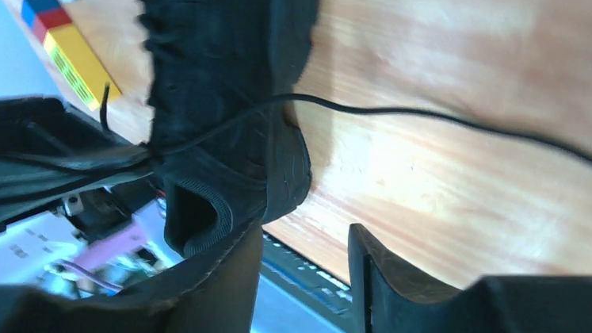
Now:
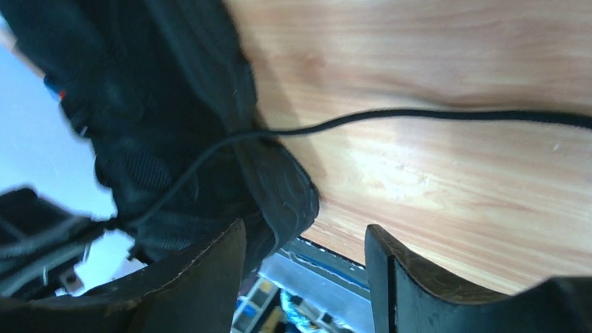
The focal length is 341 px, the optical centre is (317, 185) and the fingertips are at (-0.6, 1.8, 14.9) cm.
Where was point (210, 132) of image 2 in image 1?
[265, 92]
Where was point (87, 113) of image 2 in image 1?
[181, 35]
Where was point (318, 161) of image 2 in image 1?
[328, 149]
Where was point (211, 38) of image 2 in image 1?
[300, 12]
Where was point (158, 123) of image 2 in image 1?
[233, 66]
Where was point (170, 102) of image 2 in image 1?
[251, 52]
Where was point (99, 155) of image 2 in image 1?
[164, 77]
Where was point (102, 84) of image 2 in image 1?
[208, 15]
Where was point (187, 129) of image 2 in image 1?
[251, 81]
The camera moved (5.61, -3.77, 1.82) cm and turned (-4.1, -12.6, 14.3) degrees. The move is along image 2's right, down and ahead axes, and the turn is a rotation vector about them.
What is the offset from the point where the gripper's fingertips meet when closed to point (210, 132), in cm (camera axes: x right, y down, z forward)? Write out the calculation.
Match in image 1: (265, 92)
Lens distortion: small
Corrected for the turn = (265, 92) rotated by (4.1, 12.6, -14.3) degrees = (315, 74)
Shift in x = 315 - 210 = 105 px
Pixels from centre = 315 - 317 = -2 px
Depth = (focal length * move right - pixels from centre * move ahead) / shift = (341 * 5.61 - (-2) * 1.82) / 105 = (1913.01 - (-3.64)) / 105 = 1916.65 / 105 = 18.3 cm
Right of the camera = (x - centre x) * depth / focal length = (210 - 317) * 18.3 / 341 = -5.7 cm
Down from the camera = (y - centre y) * depth / focal length = (132 - 185) * 18.3 / 341 = -2.8 cm
Offset = (right, down, depth) - fingertips = (-5.7, -2.8, 18.3) - (-0.6, 1.8, 14.9) = (-5.1, -4.6, 3.4) cm
Is that point where the fingertips would close? no
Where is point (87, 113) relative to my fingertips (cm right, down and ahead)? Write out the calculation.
Match in image 1: (181, 35)
Lens distortion: small
Corrected for the turn = (181, 35) rotated by (4.1, 12.6, -14.3) degrees = (225, 45)
Shift in x = 225 - 87 = 138 px
Pixels from centre = 225 - 317 = -92 px
Depth = (focal length * move right - pixels from centre * move ahead) / shift = (341 * 5.61 - (-92) * 1.82) / 138 = (1913.01 - (-167.44)) / 138 = 2080.45 / 138 = 15.1 cm
Right of the camera = (x - centre x) * depth / focal length = (87 - 317) * 15.1 / 341 = -10.2 cm
Down from the camera = (y - centre y) * depth / focal length = (113 - 185) * 15.1 / 341 = -3.2 cm
Offset = (right, down, depth) - fingertips = (-10.2, -3.2, 15.1) - (-0.6, 1.8, 14.9) = (-9.6, -5.0, 0.2) cm
Is that point where the fingertips would close? no
